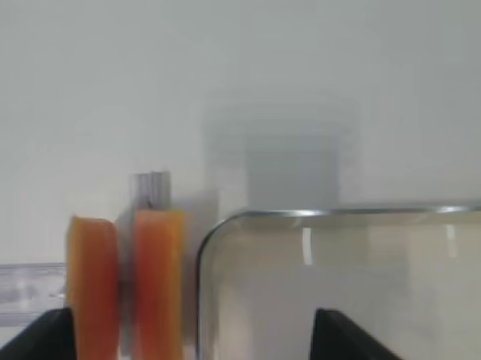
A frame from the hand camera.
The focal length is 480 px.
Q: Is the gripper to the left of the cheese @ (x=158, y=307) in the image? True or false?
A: False
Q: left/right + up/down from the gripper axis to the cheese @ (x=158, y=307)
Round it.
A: Left 1 cm, then down 4 cm
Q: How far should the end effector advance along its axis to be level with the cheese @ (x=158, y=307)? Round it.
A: Around 7 cm
